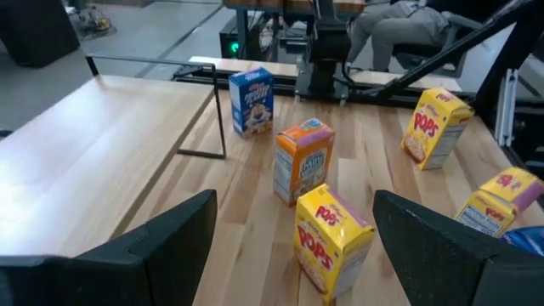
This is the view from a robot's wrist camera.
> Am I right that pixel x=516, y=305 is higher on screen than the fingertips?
No.
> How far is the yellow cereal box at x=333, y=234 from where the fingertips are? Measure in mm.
160 mm.
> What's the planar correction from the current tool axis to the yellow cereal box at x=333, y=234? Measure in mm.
Right 45 mm; down 100 mm.
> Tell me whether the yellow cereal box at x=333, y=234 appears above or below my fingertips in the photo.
Below.
